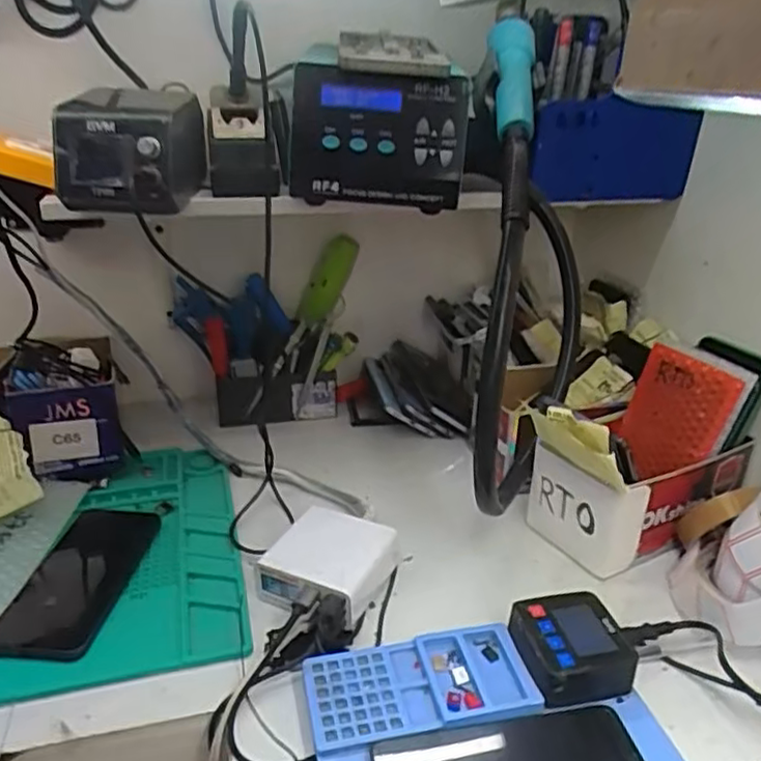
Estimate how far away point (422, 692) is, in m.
0.453
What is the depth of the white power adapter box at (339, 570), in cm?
55.2
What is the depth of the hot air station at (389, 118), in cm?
61.9
